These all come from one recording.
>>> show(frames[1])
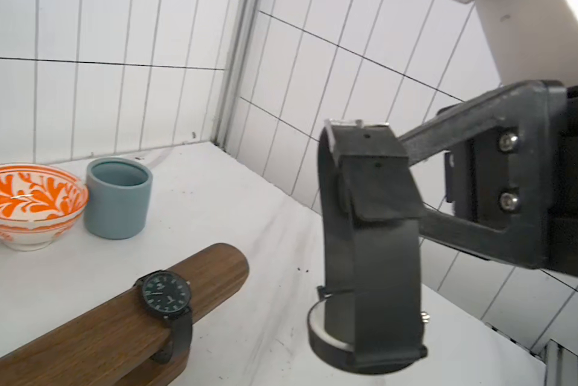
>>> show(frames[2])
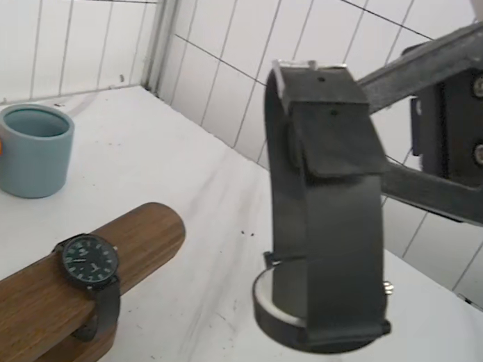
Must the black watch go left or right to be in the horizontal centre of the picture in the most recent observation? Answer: Right
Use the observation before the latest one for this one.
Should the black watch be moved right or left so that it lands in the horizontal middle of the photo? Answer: Right
